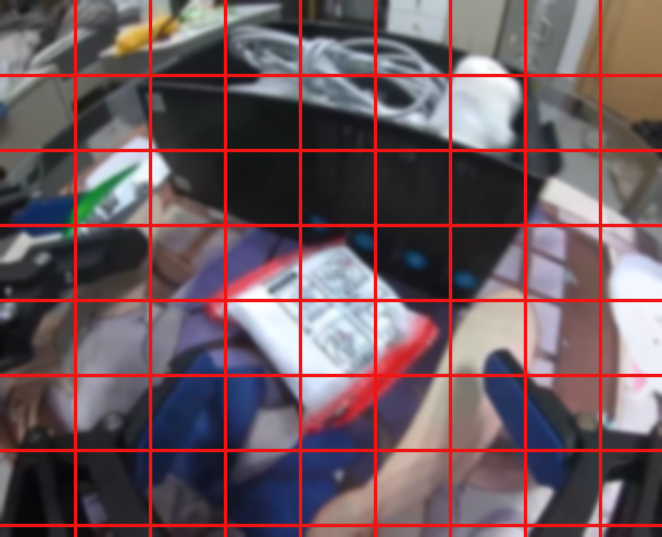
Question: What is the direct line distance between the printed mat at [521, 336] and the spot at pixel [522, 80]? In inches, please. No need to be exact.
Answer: Somewhere around 5 inches.

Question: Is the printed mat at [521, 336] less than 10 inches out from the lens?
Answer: Yes.

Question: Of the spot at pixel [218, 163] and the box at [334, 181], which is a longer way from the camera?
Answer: The spot at pixel [218, 163] is further away.

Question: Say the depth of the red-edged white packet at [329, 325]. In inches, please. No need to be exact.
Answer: It's roughly 4 inches from the lens.

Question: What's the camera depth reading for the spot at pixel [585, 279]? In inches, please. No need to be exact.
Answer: It's 6 inches away.

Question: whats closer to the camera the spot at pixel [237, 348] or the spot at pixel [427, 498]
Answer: The spot at pixel [427, 498] is nearer the lens.

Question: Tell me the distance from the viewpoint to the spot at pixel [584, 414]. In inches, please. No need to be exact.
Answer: About 2 inches.

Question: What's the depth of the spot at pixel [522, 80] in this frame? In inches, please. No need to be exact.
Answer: Its depth is about 5 inches.

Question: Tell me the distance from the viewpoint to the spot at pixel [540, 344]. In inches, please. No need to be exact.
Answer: It's about 5 inches away.

